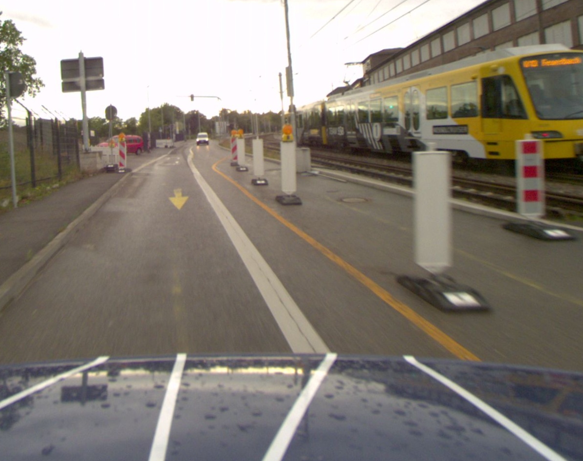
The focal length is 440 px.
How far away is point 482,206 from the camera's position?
34.1ft

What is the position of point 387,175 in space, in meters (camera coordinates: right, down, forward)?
(3.27, -2.05, 17.14)

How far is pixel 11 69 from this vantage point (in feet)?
166

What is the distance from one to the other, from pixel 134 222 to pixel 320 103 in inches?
1033

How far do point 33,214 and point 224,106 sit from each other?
50769 millimetres

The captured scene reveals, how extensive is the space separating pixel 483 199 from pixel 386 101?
37.4 ft

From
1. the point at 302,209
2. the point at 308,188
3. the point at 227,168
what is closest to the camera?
the point at 302,209

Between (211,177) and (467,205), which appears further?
(211,177)

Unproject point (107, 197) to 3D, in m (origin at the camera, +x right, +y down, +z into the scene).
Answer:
(-4.55, -0.73, 10.43)

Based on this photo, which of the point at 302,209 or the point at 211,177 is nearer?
the point at 302,209

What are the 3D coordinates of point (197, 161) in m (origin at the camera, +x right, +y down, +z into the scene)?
(-5.24, -3.72, 24.32)

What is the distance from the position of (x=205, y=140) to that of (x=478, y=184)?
5582 centimetres

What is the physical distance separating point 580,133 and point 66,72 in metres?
17.6

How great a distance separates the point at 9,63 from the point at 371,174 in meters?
55.0

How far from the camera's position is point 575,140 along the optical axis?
44.6ft

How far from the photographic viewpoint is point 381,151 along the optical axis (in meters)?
23.4

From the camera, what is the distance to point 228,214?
900 cm

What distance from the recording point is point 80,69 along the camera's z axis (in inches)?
646

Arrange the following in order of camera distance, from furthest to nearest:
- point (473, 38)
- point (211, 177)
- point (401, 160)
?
point (473, 38)
point (401, 160)
point (211, 177)

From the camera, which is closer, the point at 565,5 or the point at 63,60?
the point at 63,60

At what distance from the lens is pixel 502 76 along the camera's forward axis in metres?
14.1

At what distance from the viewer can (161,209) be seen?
31.4 feet

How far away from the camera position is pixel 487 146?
1532 cm
